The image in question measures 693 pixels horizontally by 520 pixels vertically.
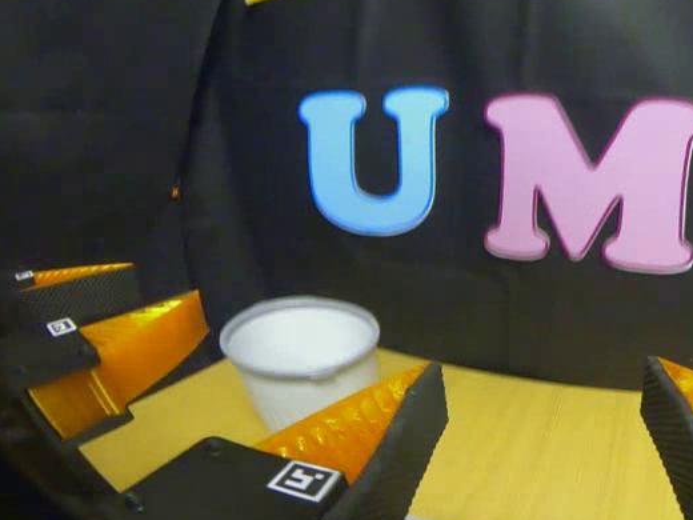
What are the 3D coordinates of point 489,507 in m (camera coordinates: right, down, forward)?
(0.115, 0.315, 0.385)

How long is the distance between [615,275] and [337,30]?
0.556 m

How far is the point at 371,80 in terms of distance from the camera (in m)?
0.545

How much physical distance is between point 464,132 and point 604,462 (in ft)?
1.643

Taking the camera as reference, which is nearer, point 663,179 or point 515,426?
point 663,179

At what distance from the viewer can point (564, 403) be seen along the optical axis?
53.3 centimetres

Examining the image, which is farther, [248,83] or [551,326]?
[248,83]

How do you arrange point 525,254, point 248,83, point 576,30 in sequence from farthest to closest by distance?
point 248,83 → point 525,254 → point 576,30

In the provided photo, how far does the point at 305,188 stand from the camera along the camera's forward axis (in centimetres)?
69.8

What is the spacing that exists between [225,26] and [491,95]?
1.981 ft

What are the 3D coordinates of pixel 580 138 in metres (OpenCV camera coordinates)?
(0.252, -0.153, 0.400)

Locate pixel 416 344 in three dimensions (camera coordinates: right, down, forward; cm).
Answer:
(10.5, 15.6, 68.2)

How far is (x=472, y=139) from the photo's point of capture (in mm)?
486

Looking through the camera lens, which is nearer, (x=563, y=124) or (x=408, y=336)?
(x=563, y=124)

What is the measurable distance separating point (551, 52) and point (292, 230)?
20.78 inches

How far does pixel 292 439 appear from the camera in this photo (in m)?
0.095

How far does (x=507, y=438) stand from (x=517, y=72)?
522mm

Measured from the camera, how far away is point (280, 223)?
0.773 metres

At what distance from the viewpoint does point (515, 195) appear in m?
0.477

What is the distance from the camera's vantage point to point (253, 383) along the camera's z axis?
0.462 metres

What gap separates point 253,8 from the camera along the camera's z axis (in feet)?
2.205

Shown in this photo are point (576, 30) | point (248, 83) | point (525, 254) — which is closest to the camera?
point (576, 30)

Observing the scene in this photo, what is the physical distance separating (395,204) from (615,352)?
1.261ft
